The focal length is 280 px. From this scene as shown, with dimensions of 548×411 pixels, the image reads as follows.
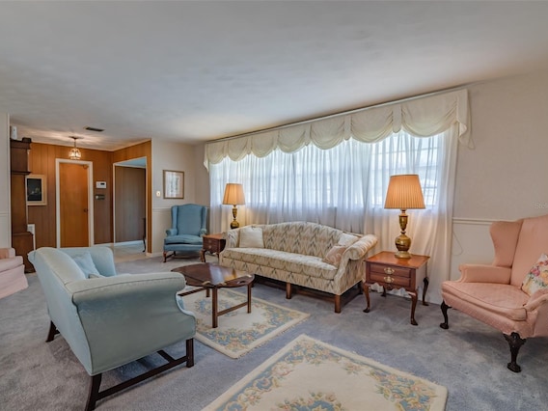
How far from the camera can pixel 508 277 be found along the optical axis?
272cm

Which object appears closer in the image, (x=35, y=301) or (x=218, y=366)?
(x=218, y=366)

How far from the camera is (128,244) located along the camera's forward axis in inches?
287

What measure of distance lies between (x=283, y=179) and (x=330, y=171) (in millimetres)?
887

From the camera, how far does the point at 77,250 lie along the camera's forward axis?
2.53 meters

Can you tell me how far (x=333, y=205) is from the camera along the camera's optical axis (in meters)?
4.16

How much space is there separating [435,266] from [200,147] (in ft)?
16.8

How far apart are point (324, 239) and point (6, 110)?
4840mm

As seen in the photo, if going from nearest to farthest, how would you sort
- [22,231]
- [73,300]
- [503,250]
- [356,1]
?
[73,300]
[356,1]
[503,250]
[22,231]

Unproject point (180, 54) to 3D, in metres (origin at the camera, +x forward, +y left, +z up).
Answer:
(2.35, 0.80, 1.29)

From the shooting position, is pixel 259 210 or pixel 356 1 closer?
pixel 356 1

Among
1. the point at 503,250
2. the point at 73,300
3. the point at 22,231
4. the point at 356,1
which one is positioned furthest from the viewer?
the point at 22,231

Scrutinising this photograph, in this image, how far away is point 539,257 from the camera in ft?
8.37

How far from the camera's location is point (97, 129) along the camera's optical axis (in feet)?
15.9

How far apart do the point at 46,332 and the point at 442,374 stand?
3308mm

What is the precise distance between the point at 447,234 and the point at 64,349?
391cm

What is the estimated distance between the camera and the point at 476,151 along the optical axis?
314 cm

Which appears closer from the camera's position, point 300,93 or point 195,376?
point 195,376

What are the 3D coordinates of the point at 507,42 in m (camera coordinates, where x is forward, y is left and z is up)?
(2.29, -1.83, 1.28)

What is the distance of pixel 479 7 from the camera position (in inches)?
73.0

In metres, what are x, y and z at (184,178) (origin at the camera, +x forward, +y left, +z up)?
(6.28, 2.04, 0.63)

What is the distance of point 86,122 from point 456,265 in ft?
18.4

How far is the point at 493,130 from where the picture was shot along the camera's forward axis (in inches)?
120
